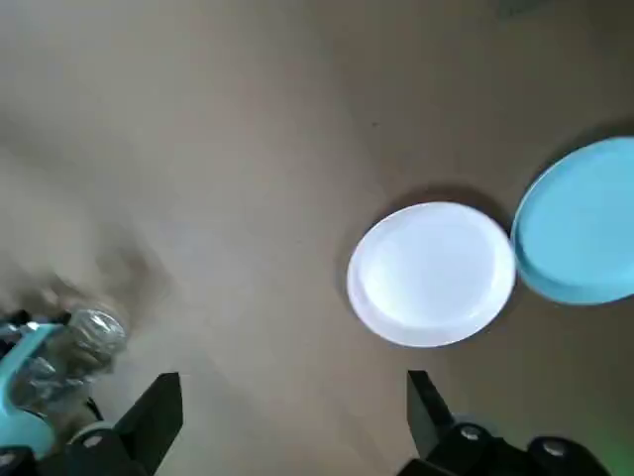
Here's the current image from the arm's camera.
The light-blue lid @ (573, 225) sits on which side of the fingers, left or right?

Right

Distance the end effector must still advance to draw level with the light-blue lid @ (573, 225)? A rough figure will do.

26 cm

